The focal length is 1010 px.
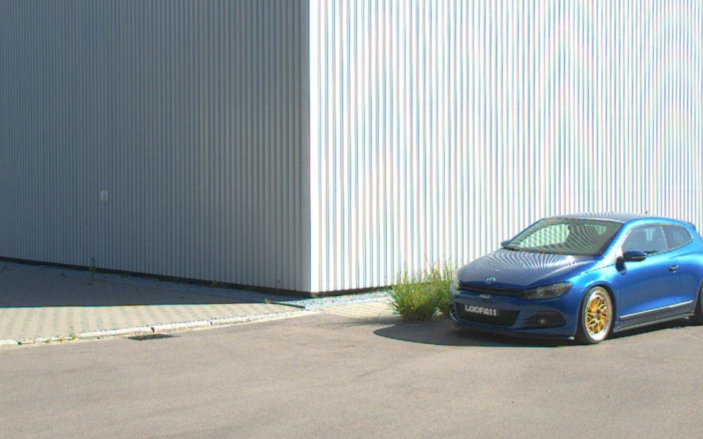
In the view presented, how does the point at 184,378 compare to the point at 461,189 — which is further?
the point at 461,189

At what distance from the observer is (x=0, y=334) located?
38.9 feet

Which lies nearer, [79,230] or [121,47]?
[121,47]

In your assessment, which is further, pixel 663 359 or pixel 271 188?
pixel 271 188

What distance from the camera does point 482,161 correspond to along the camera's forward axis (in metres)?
17.3

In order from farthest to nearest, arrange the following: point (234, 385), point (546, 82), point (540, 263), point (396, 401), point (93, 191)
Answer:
point (93, 191), point (546, 82), point (540, 263), point (234, 385), point (396, 401)

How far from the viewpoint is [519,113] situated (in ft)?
58.7

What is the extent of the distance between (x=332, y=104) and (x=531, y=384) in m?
7.08

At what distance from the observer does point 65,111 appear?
67.5 feet

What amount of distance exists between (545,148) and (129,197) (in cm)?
774

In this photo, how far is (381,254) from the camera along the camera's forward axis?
15661 millimetres

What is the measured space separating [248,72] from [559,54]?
615 centimetres

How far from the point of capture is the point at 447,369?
9547mm

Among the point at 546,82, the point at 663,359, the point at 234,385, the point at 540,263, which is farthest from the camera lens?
the point at 546,82

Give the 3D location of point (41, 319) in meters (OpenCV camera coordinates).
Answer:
(-4.11, 1.27, 13.25)

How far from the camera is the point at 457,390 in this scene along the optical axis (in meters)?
8.38

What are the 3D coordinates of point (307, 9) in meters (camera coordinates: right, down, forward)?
(-0.64, -2.94, 14.70)

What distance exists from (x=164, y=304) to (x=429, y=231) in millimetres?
4442

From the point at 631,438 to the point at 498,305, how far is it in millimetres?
4424

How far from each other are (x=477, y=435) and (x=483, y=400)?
4.40 feet

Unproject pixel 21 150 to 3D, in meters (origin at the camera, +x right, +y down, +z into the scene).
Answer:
(-7.35, -1.46, 22.18)

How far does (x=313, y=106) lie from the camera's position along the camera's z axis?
1472 cm

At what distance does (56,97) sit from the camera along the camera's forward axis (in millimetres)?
20826
